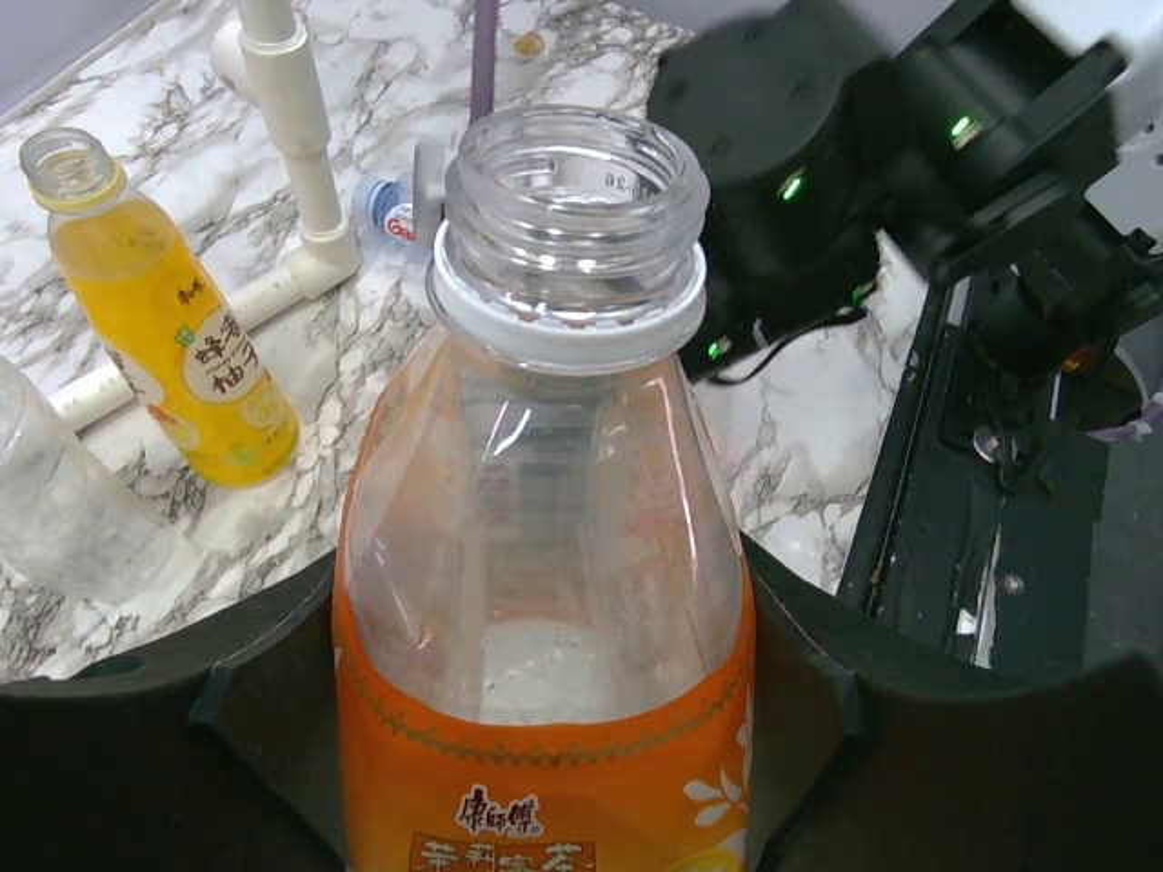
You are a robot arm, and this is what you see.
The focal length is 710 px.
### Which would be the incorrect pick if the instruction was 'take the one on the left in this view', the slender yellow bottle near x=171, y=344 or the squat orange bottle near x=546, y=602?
The squat orange bottle.

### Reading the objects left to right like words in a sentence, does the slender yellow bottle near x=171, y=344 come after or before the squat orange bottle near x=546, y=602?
Before.

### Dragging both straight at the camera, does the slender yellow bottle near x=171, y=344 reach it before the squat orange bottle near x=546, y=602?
No.

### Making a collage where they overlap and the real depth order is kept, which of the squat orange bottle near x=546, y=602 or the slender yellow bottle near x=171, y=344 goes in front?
The squat orange bottle.

